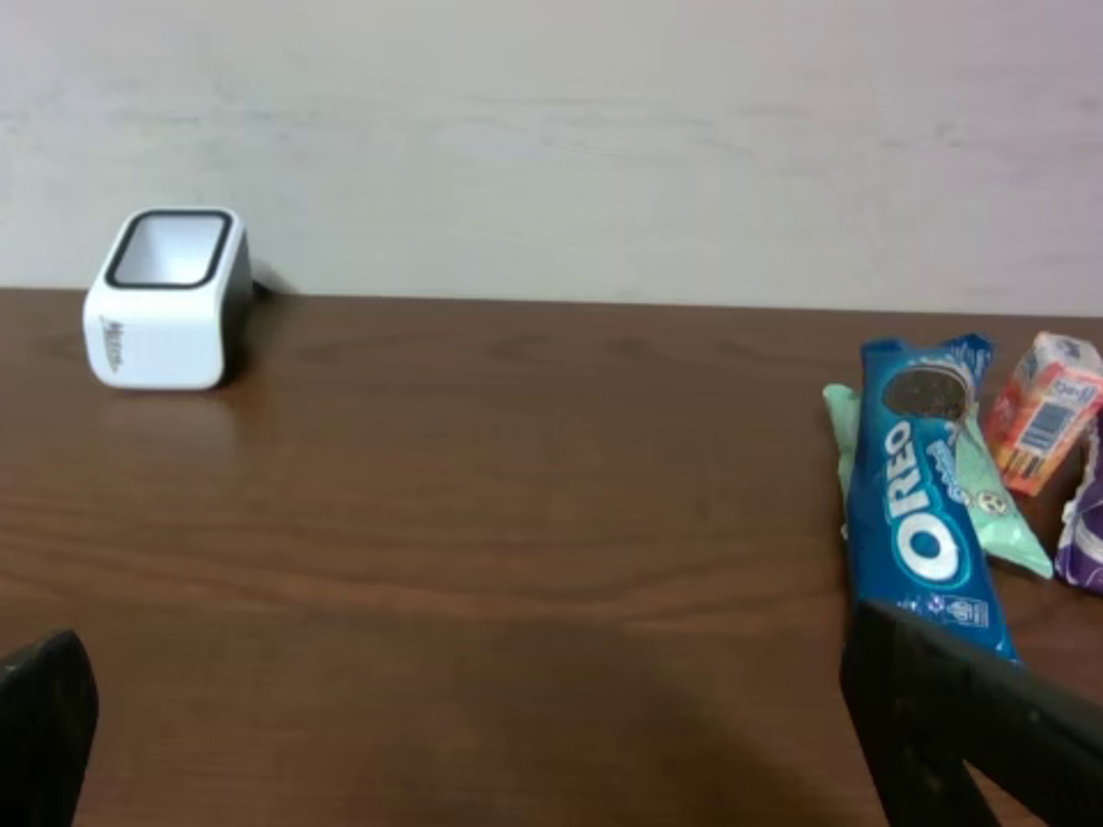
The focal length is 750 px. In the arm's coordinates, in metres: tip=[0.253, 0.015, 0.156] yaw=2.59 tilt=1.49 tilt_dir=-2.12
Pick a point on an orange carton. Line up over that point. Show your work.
Orange carton: pixel (1060, 387)
Going straight down, the gripper lands: below the image
Offset right in the image: about 0.308 m
Offset up in the image: about 0.267 m
Image right, in the arm's axes = (cos(yaw), sin(yaw)) = (cos(2.59), sin(2.59)) = (-0.852, 0.524)
Image up, in the arm's axes = (-sin(yaw), cos(yaw)) = (-0.524, -0.852)
Move = offset right * image right + offset up * image up = 0.308 * (-0.852, 0.524) + 0.267 * (-0.524, -0.852) = (-0.402, -0.066) m
New position = tip + move = (0.253, 0.015) + (-0.402, -0.066) = (-0.149, -0.051) m
Distance to move = sqrt((-0.402)^2 + (-0.066)^2) = 0.407 m
Lined up before moving (within 0.02 m)? 0.407 >= 0.02, so no
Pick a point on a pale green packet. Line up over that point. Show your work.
Pale green packet: pixel (1009, 540)
Going straight down, the gripper lands: below the image
Offset right in the image: about 0.254 m
Offset up in the image: about 0.200 m
Image right, in the arm's axes = (cos(yaw), sin(yaw)) = (cos(2.59), sin(2.59)) = (-0.852, 0.524)
Image up, in the arm's axes = (-sin(yaw), cos(yaw)) = (-0.524, -0.852)
Move = offset right * image right + offset up * image up = 0.254 * (-0.852, 0.524) + 0.200 * (-0.524, -0.852) = (-0.321, -0.037) m
New position = tip + move = (0.253, 0.015) + (-0.321, -0.037) = (-0.068, -0.022) m
Distance to move = sqrt((-0.321)^2 + (-0.037)^2) = 0.323 m
Lined up before moving (within 0.02 m)? 0.323 >= 0.02, so no
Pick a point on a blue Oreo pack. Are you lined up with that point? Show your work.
Blue Oreo pack: pixel (918, 561)
Going straight down, the gripper lands: below the image
Offset right in the image: about 0.191 m
Offset up in the image: about 0.169 m
Image right, in the arm's axes = (cos(yaw), sin(yaw)) = (cos(2.59), sin(2.59)) = (-0.852, 0.524)
Image up, in the arm's axes = (-sin(yaw), cos(yaw)) = (-0.524, -0.852)
Move = offset right * image right + offset up * image up = 0.191 * (-0.852, 0.524) + 0.169 * (-0.524, -0.852) = (-0.251, -0.044) m
New position = tip + move = (0.253, 0.015) + (-0.251, -0.044) = (0.002, -0.029) m
Distance to move = sqrt((-0.251)^2 + (-0.044)^2) = 0.255 m
Lined up (within 0.02 m)? 0.255 >= 0.02, so no
